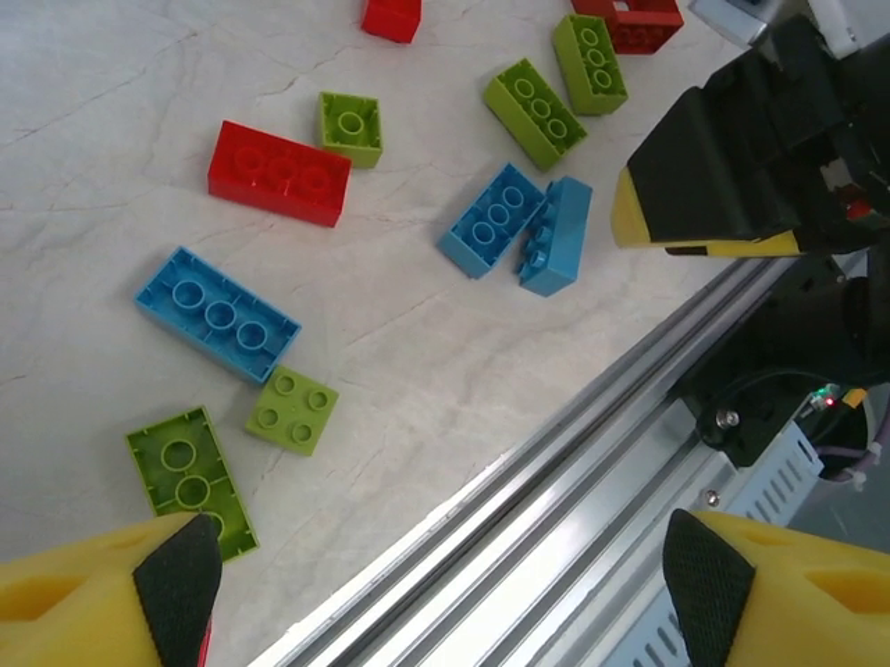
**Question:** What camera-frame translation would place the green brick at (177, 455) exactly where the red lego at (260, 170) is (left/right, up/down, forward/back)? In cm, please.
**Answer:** right 2.1, up 12.9, forward 4.1

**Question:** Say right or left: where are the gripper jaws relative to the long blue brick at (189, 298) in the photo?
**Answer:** right

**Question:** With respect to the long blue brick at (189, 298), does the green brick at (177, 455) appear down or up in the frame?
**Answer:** down

